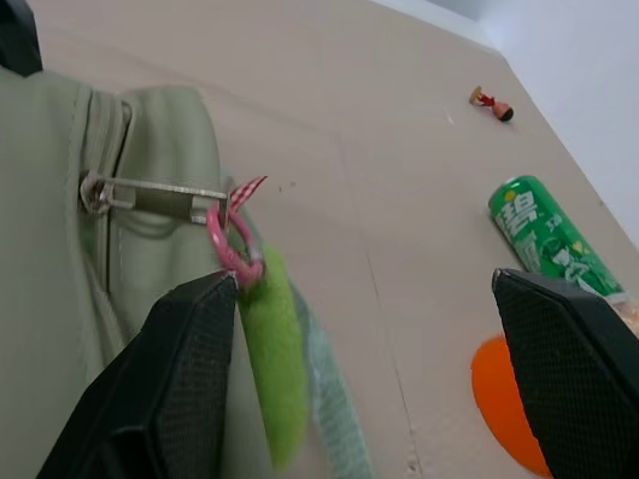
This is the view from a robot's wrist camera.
1. Could you check if the point at (574, 191) is closer to the camera than 90 centimeters?
a. Yes
b. No
a
2. how far is it the point at (574, 191) to the point at (617, 109)
a. 13.1 centimeters
b. 4.8 centimeters
c. 8.0 centimeters
a
3. the point at (591, 323) further from lens than the point at (508, 35)
a. Yes
b. No
b
4. Say which is more distant from the camera: the point at (611, 138) or the point at (84, 367).
a. the point at (84, 367)
b. the point at (611, 138)
b
5. What's the depth of the point at (617, 109) in this frame?
a. 104.7 centimeters
b. 62.7 centimeters
b
